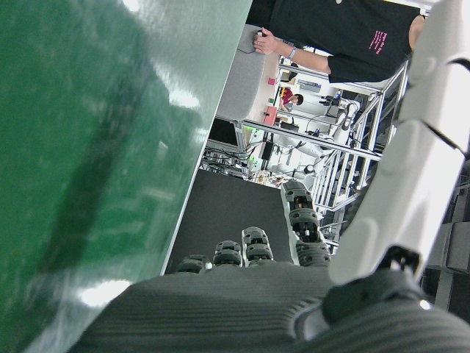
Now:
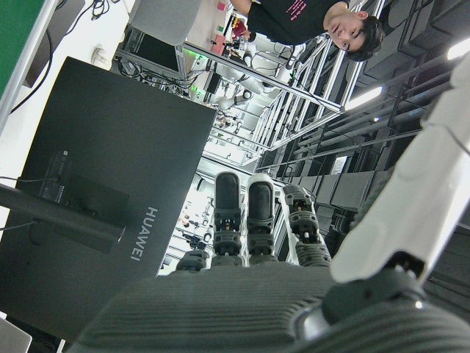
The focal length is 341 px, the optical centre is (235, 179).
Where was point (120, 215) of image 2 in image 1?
hidden
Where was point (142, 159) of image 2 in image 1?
hidden
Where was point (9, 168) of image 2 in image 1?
hidden
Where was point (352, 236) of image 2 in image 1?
on the gripper
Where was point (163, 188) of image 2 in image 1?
hidden
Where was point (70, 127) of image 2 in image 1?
hidden
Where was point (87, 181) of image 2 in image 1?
hidden
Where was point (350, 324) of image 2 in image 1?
on the gripper
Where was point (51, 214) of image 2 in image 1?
hidden
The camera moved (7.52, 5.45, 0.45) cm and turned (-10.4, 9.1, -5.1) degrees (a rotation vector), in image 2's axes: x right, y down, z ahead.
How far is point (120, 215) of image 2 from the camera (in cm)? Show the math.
Match in image 1: hidden, so can't triangulate
Depth ≈ 65.5 cm
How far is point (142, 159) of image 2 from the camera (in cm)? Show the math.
Match in image 1: hidden, so can't triangulate
Depth ≈ 65.1 cm
